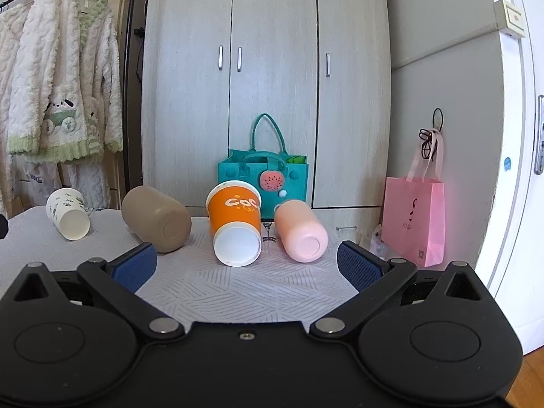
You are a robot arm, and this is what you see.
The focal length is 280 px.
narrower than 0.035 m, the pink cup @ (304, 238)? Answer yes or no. No.
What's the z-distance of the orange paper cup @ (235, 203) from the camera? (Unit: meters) 0.387 m.
